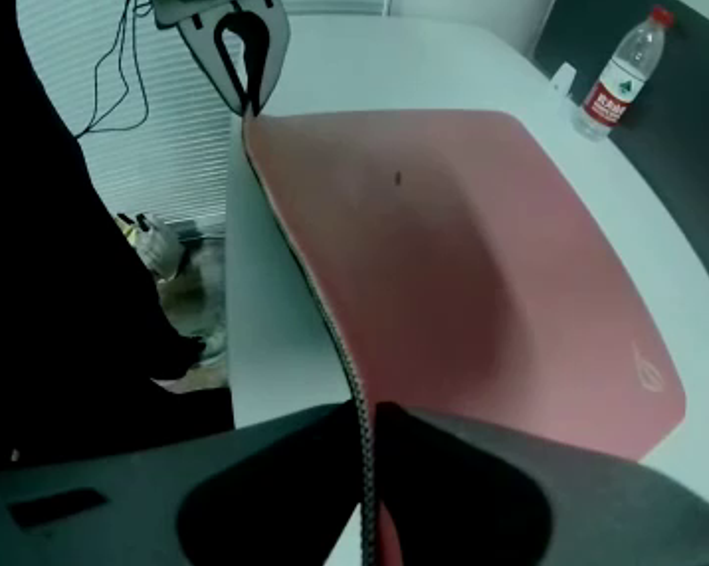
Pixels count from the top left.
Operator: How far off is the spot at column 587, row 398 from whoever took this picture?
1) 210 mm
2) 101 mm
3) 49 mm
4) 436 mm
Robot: 1)
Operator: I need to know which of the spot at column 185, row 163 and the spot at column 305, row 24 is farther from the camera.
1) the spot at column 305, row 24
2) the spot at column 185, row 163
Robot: 2)
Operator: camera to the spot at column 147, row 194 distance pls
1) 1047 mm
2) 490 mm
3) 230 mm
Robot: 1)
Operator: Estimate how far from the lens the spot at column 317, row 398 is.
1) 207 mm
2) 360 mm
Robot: 1)
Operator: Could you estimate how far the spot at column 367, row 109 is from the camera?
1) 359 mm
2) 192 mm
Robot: 1)
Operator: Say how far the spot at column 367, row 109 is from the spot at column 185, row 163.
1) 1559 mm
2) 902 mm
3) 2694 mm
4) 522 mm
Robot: 2)
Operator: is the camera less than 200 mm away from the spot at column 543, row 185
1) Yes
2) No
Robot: 2)
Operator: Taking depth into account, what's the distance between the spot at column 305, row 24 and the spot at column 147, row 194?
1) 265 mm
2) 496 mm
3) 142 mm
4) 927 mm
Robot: 4)
